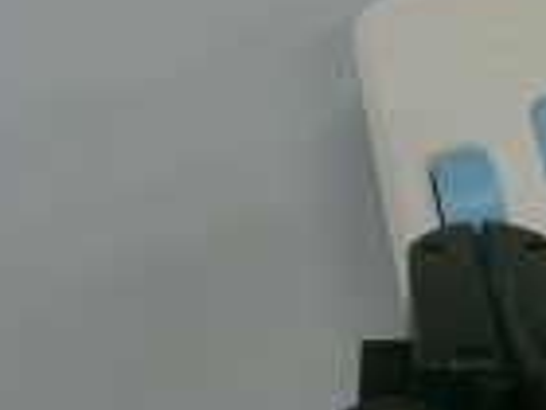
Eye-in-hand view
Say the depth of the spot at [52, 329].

7.8 inches from the camera.

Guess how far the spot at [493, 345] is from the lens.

Somewhere near 3.2 inches.

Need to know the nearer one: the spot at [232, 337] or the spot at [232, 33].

The spot at [232, 337] is closer.

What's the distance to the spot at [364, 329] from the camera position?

About 7.1 inches.

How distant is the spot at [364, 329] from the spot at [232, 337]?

Around 1.1 inches, point to point.

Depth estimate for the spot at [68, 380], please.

About 7.5 inches.

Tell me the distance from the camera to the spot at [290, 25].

Roughly 8.5 inches.

